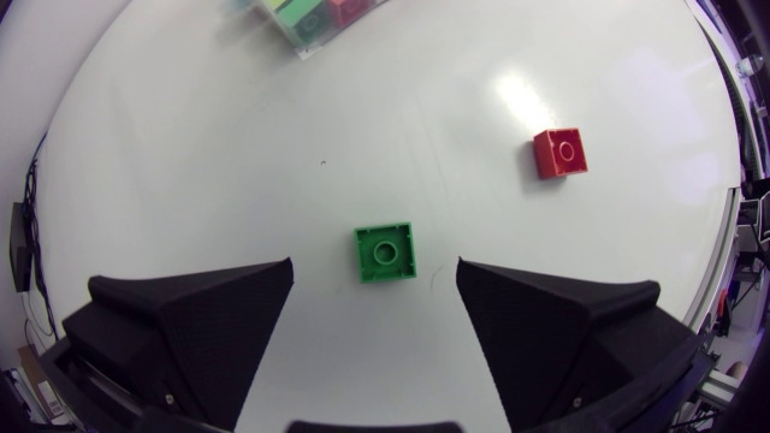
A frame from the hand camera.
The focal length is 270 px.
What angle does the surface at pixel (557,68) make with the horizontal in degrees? 0 degrees
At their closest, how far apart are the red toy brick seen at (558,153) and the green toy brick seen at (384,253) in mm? 100 mm
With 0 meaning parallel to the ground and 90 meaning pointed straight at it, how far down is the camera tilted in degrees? 90 degrees
